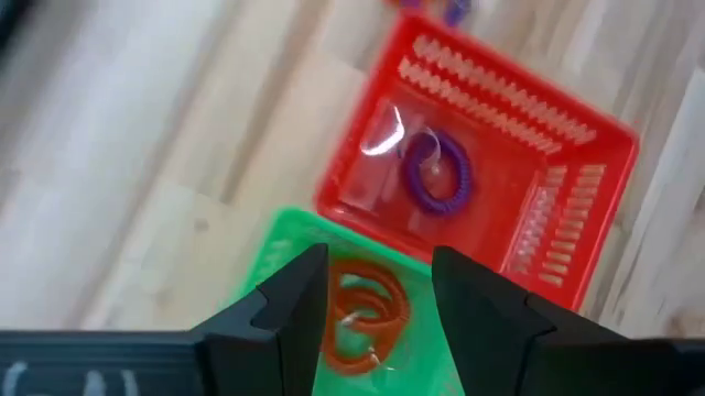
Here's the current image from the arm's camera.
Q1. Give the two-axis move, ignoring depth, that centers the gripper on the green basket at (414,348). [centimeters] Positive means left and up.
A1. (-2.7, -11.0)

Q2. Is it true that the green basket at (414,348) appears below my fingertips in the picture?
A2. yes

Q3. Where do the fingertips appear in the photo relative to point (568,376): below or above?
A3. above

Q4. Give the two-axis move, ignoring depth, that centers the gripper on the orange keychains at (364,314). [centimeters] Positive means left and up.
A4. (0.5, -7.9)

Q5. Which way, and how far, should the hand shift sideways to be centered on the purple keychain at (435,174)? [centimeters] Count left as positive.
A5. -4.1

